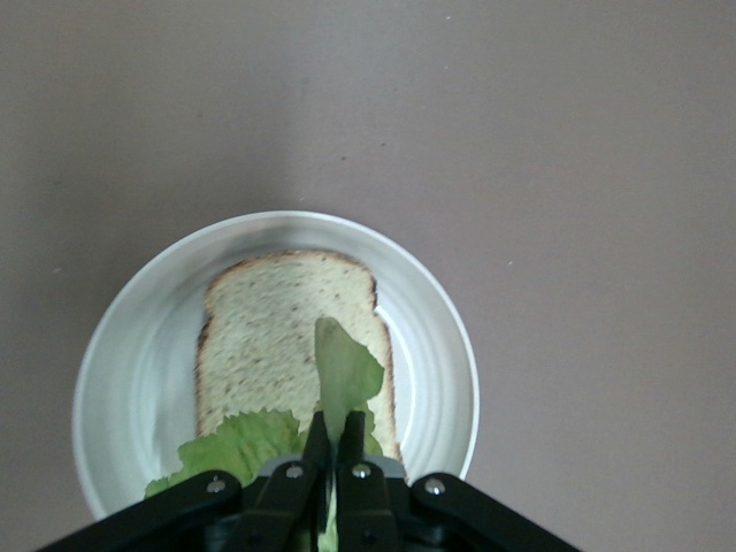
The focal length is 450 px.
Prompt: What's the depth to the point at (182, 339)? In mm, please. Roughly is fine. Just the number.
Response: 228

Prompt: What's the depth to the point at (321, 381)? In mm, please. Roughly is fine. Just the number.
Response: 151

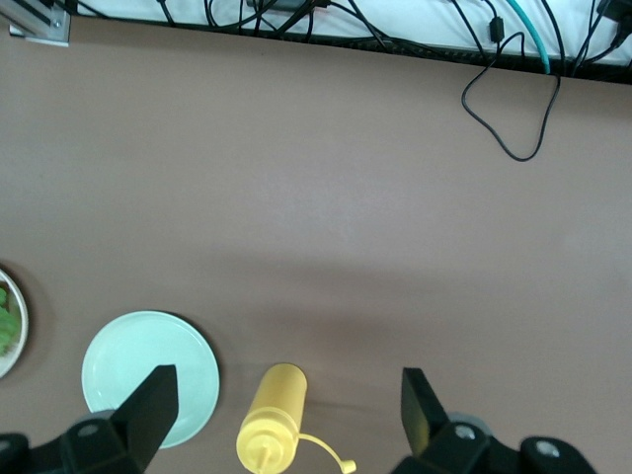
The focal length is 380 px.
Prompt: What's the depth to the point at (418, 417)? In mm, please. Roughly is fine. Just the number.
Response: 123

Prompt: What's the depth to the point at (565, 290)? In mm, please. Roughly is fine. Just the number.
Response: 536

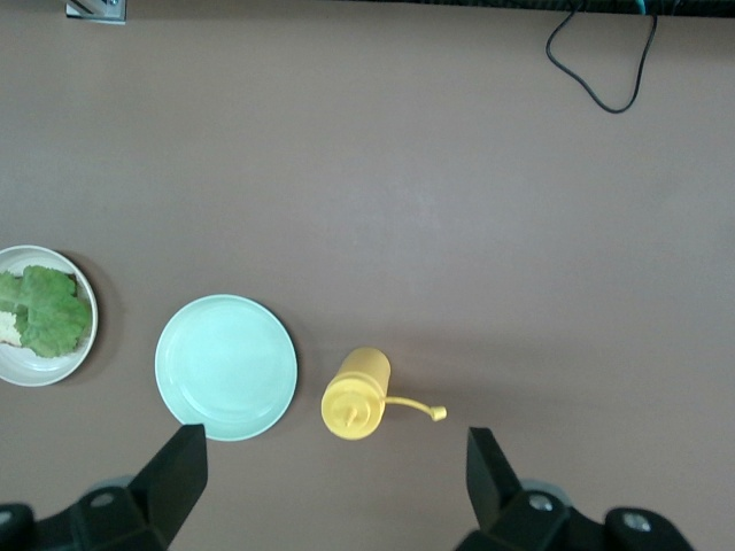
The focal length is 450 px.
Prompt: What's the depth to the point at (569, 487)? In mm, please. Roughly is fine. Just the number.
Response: 581

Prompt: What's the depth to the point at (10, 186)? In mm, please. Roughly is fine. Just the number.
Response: 640

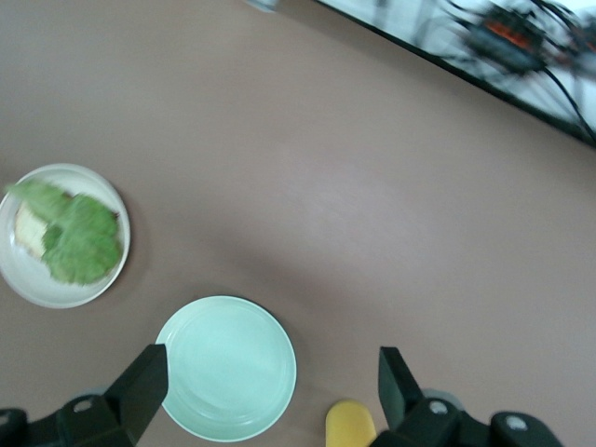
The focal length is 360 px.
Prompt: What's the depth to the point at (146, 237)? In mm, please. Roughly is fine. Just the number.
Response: 519

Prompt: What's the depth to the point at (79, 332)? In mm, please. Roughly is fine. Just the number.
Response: 525

